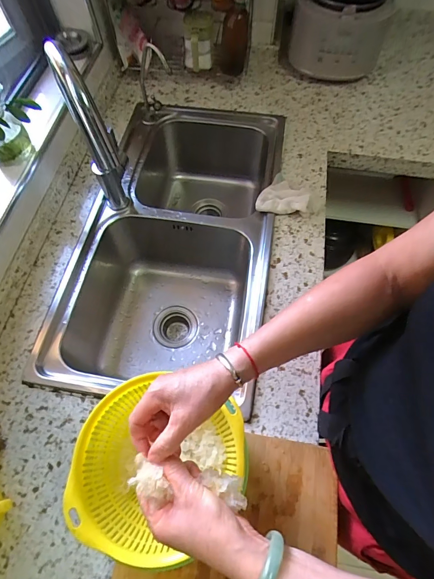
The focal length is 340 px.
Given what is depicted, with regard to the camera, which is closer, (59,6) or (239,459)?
(239,459)

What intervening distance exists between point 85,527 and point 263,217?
621mm

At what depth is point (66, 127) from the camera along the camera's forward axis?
0.72m

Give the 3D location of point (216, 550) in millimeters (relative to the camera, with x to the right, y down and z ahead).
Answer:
(0, 227, 291)

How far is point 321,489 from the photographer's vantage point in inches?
19.04

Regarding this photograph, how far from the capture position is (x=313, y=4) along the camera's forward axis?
0.78 meters

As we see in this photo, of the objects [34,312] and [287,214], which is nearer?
[34,312]

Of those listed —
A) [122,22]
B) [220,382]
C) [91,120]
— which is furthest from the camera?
[122,22]

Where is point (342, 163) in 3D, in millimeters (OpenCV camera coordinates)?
(317, -318, 846)

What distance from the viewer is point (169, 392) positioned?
34.9 centimetres

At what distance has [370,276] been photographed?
36.4 centimetres

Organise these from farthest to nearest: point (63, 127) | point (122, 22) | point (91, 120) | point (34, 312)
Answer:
point (122, 22) > point (63, 127) > point (34, 312) > point (91, 120)

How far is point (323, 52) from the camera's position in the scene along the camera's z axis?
2.752ft

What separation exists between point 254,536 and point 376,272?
288 mm

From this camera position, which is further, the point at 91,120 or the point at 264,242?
the point at 264,242

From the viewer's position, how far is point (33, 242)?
675 millimetres

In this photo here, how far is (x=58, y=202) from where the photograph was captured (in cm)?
73.5

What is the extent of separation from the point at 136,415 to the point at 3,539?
13.28 inches

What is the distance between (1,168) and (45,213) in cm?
10.9

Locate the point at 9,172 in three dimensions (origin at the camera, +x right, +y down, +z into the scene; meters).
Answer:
(-0.409, -0.230, 0.661)

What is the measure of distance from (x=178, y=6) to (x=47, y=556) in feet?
3.68

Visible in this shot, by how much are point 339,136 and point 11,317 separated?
0.85 m

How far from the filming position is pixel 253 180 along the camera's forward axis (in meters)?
1.01
